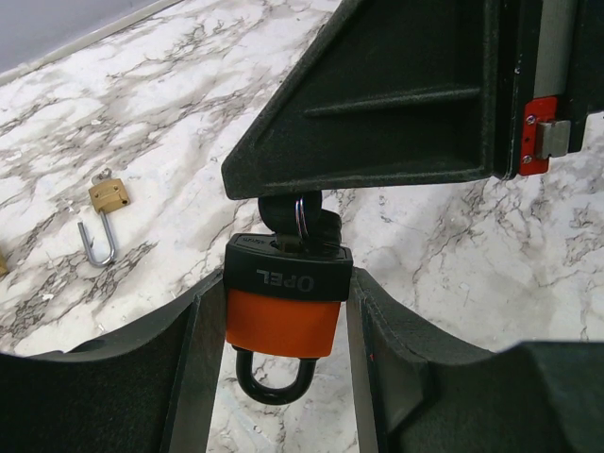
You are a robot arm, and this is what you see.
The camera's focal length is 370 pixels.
estimated width of the brass padlock near [109, 197] - 29 mm
the brass padlock near [109, 197] depth (from camera) - 330 mm
